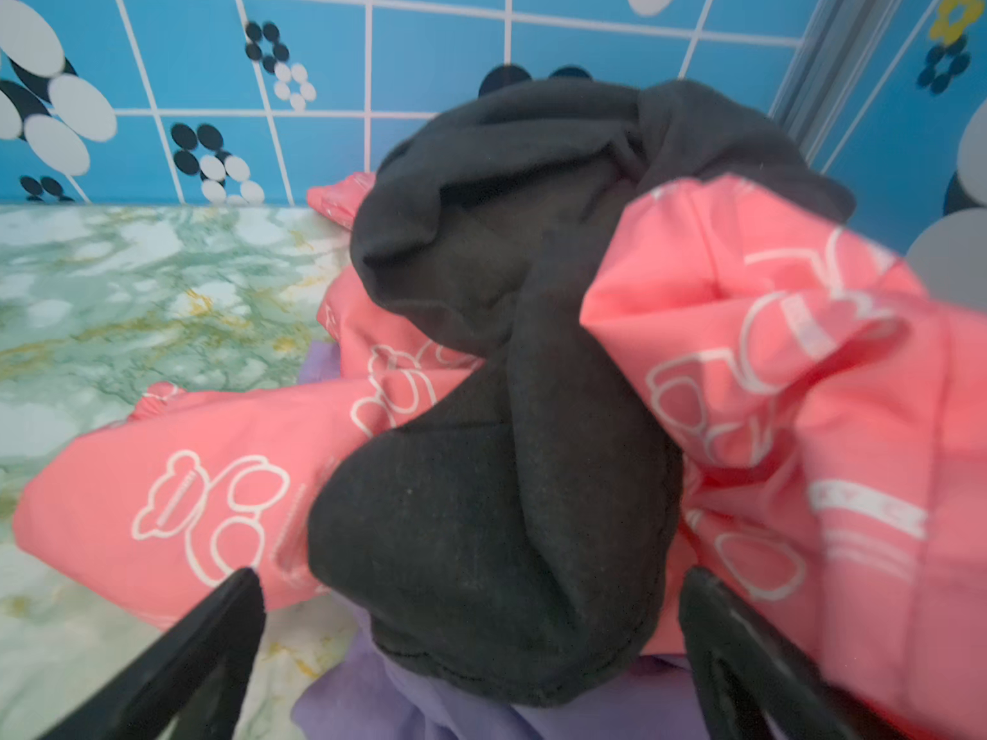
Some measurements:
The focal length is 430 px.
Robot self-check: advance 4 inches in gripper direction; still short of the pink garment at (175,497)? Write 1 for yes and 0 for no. 0
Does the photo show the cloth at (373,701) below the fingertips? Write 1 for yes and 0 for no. 1.
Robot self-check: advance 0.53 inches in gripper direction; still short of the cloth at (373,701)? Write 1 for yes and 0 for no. 1
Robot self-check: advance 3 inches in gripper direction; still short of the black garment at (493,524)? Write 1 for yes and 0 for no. 0
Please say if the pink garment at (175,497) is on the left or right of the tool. Going by the photo, left.
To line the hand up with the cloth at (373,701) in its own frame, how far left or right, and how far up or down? Shift 36 millimeters left and 104 millimeters down.
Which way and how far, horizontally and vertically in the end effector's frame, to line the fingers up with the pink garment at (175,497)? Shift 106 millimeters left and 31 millimeters down.
